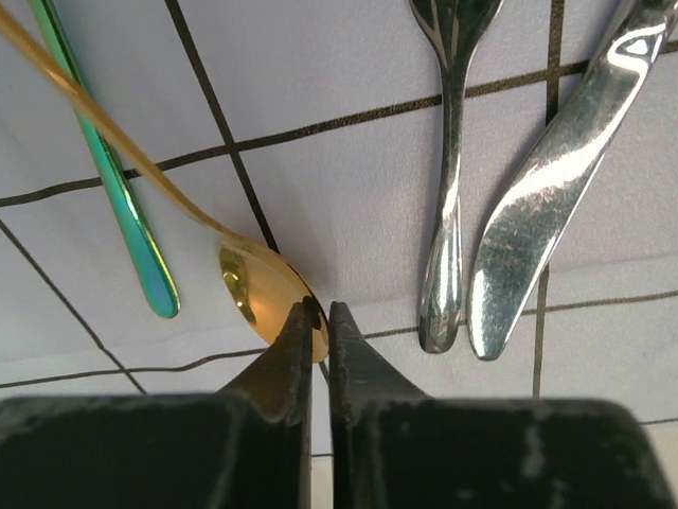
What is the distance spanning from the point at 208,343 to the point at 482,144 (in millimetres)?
120

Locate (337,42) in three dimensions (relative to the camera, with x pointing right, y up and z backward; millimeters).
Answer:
(0, 49, -104)

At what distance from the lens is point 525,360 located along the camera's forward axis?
17.6 centimetres

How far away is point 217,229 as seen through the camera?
13.6 cm

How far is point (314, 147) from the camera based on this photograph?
0.398 ft

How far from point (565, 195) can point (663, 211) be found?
0.103ft

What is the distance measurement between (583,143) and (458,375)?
102mm

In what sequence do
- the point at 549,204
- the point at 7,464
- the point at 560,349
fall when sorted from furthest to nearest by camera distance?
the point at 560,349
the point at 549,204
the point at 7,464

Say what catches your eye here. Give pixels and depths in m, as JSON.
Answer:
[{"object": "gold spoon", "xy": [257, 281], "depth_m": 0.147}]

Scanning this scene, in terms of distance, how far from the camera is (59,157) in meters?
0.12

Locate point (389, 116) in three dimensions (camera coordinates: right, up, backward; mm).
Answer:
(13, 35, -116)

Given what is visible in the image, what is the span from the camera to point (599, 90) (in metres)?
0.11

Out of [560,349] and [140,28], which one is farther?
[560,349]

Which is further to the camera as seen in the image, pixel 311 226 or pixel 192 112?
pixel 311 226

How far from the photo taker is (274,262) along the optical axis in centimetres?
14.4

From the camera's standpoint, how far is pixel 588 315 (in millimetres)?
160

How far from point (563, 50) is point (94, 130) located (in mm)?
117

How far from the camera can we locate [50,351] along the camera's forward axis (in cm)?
17.9
